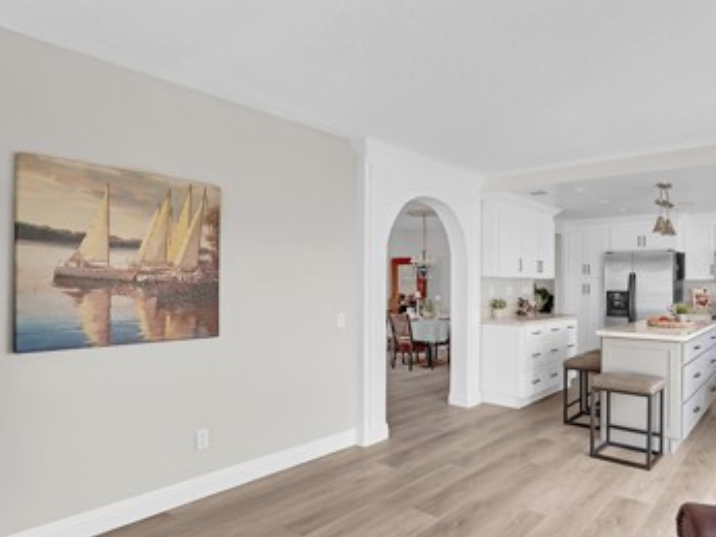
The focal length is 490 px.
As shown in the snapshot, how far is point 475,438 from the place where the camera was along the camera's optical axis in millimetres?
3953

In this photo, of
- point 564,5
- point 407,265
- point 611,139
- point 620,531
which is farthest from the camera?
point 407,265

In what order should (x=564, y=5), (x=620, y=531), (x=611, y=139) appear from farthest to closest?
(x=611, y=139) → (x=620, y=531) → (x=564, y=5)

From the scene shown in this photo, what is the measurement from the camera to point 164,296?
122 inches

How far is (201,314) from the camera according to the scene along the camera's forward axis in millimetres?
3236

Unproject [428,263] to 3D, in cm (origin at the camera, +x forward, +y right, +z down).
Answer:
(928, 144, -9)

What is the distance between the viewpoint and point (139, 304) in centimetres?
303

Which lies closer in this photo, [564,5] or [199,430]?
[564,5]

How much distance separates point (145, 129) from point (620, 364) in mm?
3727

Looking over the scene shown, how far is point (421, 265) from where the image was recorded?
9.33m

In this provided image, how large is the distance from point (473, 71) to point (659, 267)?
4.53 meters

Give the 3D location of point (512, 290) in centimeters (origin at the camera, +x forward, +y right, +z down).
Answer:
(591, 200, 28)

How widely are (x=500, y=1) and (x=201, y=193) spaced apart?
81.3 inches

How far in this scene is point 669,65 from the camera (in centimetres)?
229

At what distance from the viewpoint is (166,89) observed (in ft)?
10.4

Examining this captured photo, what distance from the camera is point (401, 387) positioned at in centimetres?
611

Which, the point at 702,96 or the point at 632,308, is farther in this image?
the point at 632,308

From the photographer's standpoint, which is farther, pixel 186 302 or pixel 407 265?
pixel 407 265

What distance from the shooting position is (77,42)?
2790mm

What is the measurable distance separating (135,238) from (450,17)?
2.03 metres

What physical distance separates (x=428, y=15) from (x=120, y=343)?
230 centimetres

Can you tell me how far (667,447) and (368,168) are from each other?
329 centimetres

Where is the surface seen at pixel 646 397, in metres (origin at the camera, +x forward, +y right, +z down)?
(3.22, 2.15, 0.96)
